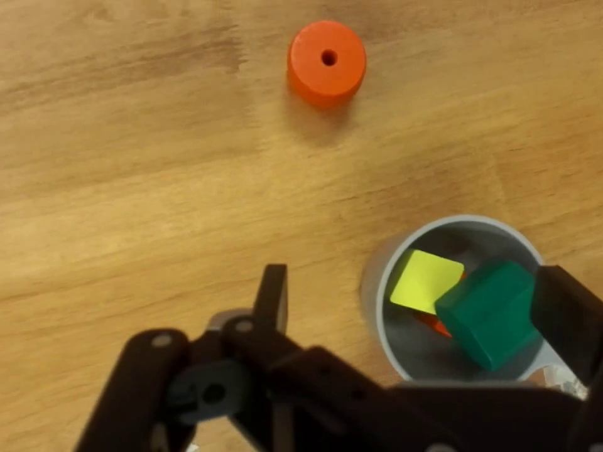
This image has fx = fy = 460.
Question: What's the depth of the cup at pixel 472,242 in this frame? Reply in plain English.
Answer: The estimated depth of the cup at pixel 472,242 from the camera is 23.8 cm.

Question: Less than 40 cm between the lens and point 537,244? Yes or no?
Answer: Yes.

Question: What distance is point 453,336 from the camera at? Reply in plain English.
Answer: From the viewpoint of this photo, point 453,336 is 22.3 cm away.

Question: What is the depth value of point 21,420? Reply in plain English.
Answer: As far as I can tell, point 21,420 is 24.1 cm from the camera.

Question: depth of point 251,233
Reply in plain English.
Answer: The range from the camera to point 251,233 is 25.4 cm.

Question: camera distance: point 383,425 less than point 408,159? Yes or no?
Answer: Yes.

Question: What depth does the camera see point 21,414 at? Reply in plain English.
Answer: The estimated depth of point 21,414 from the camera is 24.1 cm.

